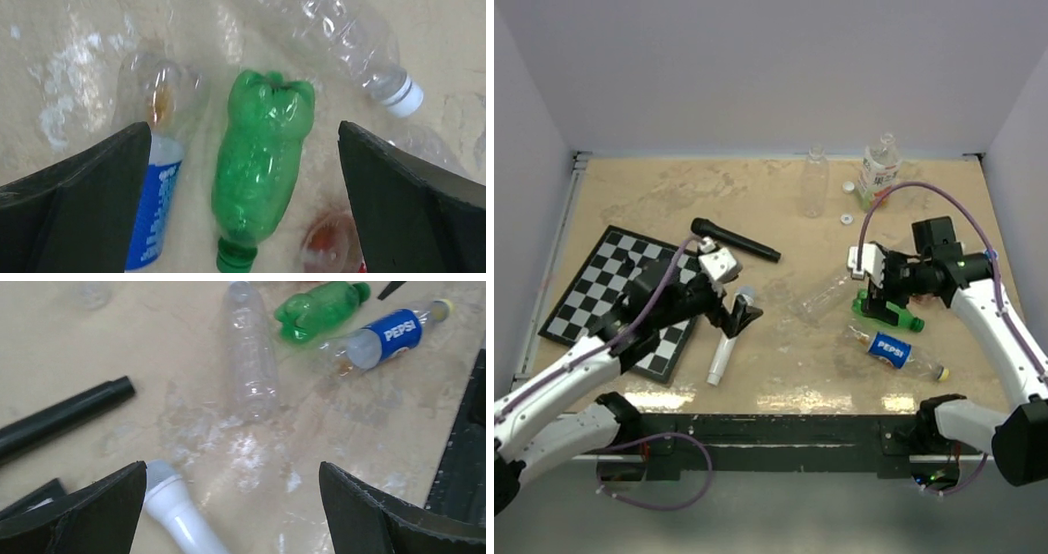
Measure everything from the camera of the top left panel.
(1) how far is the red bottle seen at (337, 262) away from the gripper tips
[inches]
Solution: It measures 7.0 in.
